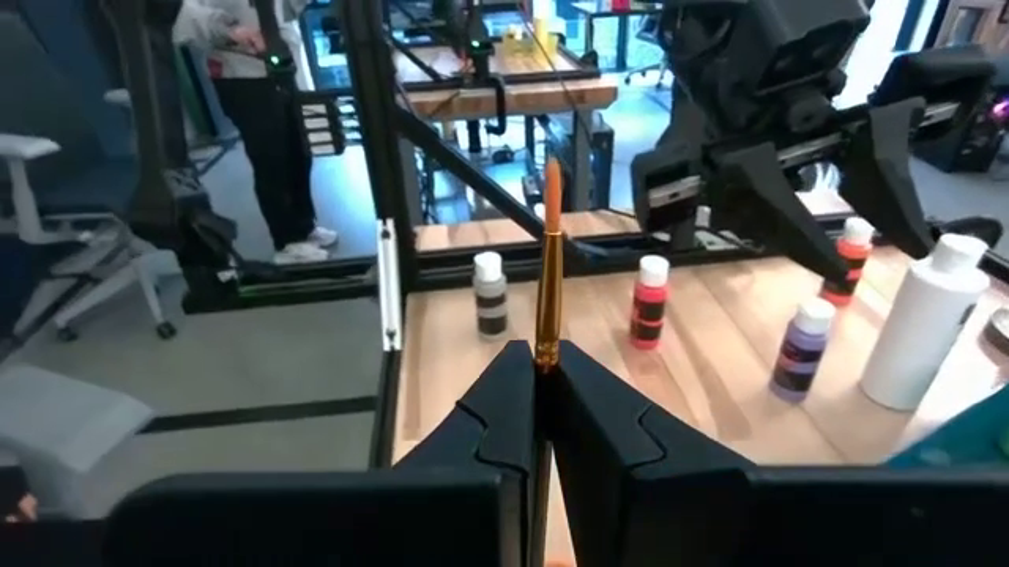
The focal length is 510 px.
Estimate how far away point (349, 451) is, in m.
1.443
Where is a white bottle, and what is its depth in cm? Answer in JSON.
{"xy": [943, 285], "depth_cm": 39.2}
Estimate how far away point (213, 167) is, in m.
3.348
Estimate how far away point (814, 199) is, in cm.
81.0
